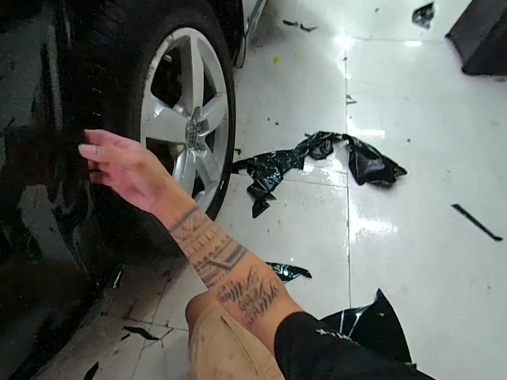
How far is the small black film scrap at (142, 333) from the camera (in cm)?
74.0
